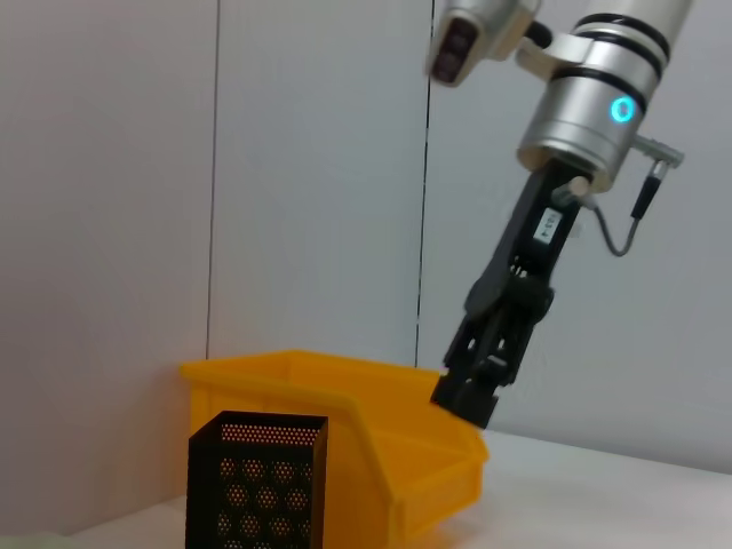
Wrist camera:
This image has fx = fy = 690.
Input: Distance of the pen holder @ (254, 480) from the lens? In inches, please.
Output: 15.4 in
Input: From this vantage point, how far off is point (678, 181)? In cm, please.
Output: 80.5 cm
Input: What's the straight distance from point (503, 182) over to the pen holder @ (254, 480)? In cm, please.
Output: 61.4 cm
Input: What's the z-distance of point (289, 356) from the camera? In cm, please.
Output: 67.8 cm
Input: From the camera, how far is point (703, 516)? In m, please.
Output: 0.620 m
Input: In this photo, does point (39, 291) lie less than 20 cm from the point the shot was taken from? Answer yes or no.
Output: no
